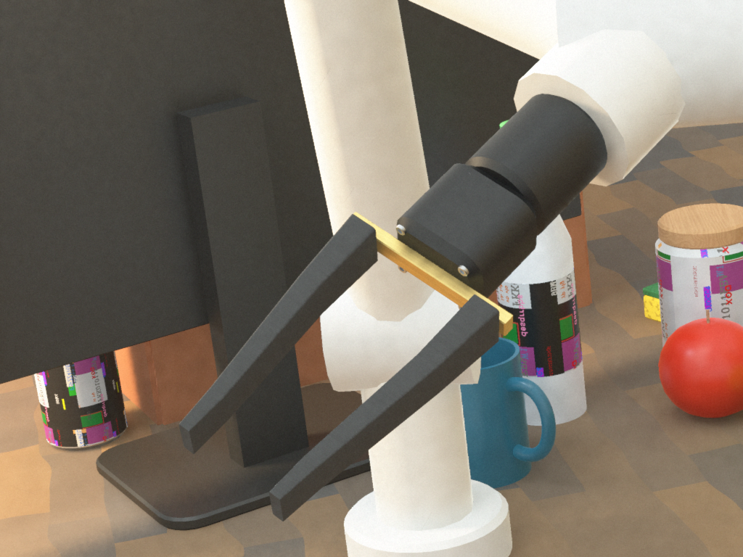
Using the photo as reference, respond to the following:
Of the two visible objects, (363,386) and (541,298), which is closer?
(363,386)

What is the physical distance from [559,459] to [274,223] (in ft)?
0.887

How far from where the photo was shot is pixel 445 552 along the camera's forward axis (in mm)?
1240

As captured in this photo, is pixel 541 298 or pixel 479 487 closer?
pixel 479 487

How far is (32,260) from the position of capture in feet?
4.470

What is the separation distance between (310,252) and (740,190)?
68.6cm

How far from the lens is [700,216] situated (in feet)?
5.014

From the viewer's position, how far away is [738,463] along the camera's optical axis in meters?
1.380

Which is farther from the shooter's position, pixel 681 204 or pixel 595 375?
pixel 681 204

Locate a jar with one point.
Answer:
(699,265)

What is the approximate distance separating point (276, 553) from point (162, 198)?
0.882 ft

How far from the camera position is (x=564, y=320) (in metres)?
1.464

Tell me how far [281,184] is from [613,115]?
621mm

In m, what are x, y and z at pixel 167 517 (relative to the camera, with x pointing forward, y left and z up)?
(1.387, 0.146, -0.170)

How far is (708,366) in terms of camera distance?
142.2 cm

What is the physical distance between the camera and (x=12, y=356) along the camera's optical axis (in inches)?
53.98

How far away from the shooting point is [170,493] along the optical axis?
1.424m

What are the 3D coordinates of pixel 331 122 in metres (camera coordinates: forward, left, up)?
(1.125, 0.023, 0.090)
